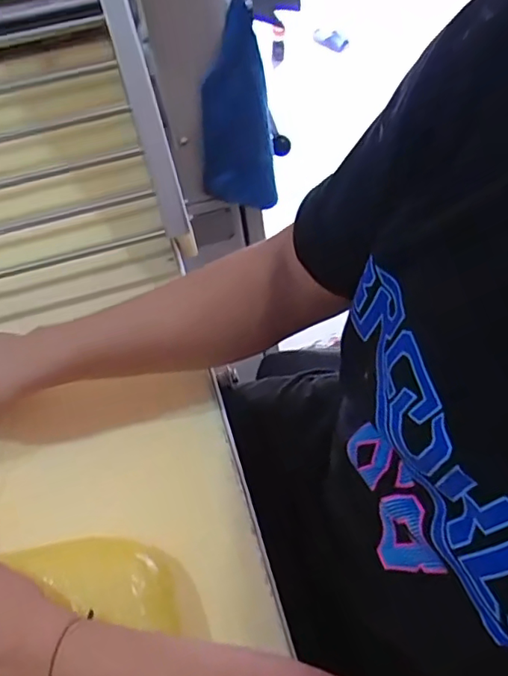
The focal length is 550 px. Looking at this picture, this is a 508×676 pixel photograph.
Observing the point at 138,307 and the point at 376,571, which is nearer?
the point at 138,307

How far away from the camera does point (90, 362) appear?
457 millimetres

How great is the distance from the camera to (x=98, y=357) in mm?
458

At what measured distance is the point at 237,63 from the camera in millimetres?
691

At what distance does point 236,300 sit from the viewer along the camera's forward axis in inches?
18.36

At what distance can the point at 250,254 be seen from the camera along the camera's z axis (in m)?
0.457

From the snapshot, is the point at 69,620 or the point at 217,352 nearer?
the point at 69,620

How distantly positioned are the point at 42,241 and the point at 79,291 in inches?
3.04

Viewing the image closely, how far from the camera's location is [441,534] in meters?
0.269

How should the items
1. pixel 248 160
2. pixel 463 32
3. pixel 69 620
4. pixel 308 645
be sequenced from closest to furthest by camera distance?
pixel 463 32 < pixel 69 620 < pixel 308 645 < pixel 248 160

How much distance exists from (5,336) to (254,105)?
459 mm

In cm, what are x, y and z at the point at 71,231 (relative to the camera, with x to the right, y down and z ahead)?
(-20.0, -11.7, 60.8)

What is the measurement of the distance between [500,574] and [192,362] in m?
0.301

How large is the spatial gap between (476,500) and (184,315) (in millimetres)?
288

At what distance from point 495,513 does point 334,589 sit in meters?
0.466

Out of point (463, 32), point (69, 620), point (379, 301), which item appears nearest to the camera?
point (463, 32)

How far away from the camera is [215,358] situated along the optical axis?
48.4cm

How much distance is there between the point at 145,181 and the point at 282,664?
0.523 metres

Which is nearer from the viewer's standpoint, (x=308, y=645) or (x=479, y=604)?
(x=479, y=604)

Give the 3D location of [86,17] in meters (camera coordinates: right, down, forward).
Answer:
(-0.235, -0.449, 0.773)

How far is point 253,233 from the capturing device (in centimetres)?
94.2

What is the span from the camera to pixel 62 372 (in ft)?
1.480

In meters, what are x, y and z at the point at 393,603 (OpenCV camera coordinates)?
(0.158, 0.302, 0.630)
